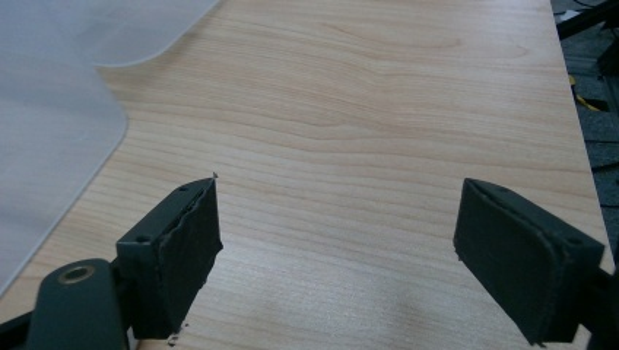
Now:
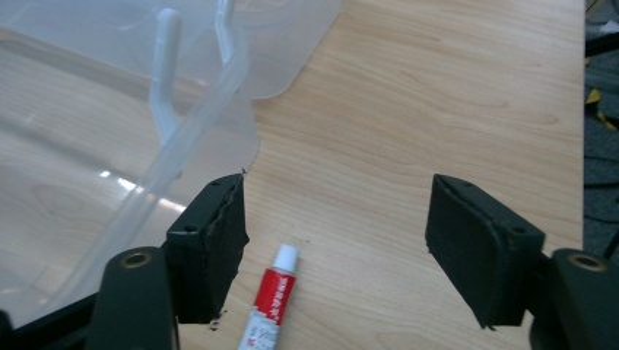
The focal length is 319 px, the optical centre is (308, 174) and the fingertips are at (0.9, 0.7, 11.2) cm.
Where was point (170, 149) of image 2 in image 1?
out of view
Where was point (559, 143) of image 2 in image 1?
[538, 77]
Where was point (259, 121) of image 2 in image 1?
[130, 100]
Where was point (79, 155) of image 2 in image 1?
out of view
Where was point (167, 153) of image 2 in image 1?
out of view
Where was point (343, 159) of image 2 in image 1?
[242, 131]
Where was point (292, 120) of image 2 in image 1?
[175, 93]
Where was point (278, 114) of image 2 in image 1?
[158, 89]
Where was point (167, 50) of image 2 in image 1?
out of view
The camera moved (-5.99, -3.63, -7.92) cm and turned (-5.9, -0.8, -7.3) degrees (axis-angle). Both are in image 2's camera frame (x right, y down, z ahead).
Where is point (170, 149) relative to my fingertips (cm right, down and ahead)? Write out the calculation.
Same point in image 1: out of view, so can't triangulate
Depth: about 14.6 cm
Right of the camera = (x - centre x) * depth / focal length = (170 - 308) * 14.6 / 319 = -6.3 cm
Down from the camera = (y - centre y) * depth / focal length = (149 - 174) * 14.6 / 319 = -1.1 cm
From the fingertips = (right, down, depth) - fingertips = (-6.3, -1.1, 14.6) - (0.9, 0.7, 11.2) = (-7.2, -1.8, 3.4) cm
Between the fingers? no
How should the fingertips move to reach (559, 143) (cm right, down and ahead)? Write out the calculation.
Same point in image 1: (538, 77)
Lens distortion: small
Without the rotation = (538, 77) rotated by (5.9, 0.8, 7.3) degrees = (566, 71)
Parallax in y = 71 - 143 = -72 px
Pixels from centre = 71 - 174 = -103 px
Depth = (focal length * move down - pixels from centre * move ahead) / parallax = (319 * (-3.63) - (-103) * (-7.92)) / (-72) = (-1157.97 - 815.76) / (-72) = -1973.73 / (-72) = 27.4 cm
Right of the camera: about 21.8 cm
Down from the camera: about -2.7 cm
From the fingertips = (right, down, depth) - fingertips = (21.8, -2.7, 27.4) - (0.9, 0.7, 11.2) = (20.9, -3.4, 16.2) cm
Between the fingers? no
